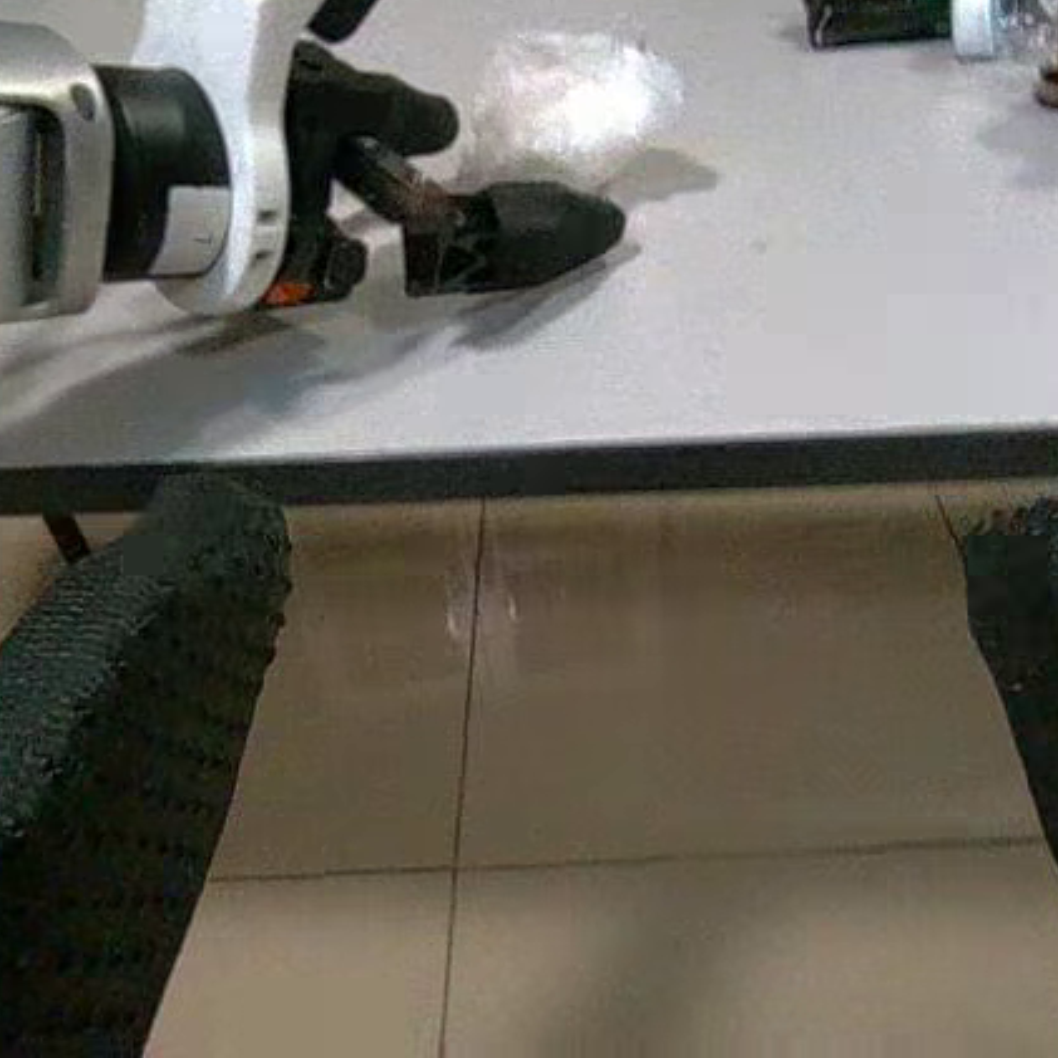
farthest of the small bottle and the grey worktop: small bottle
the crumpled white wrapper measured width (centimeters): 6.2
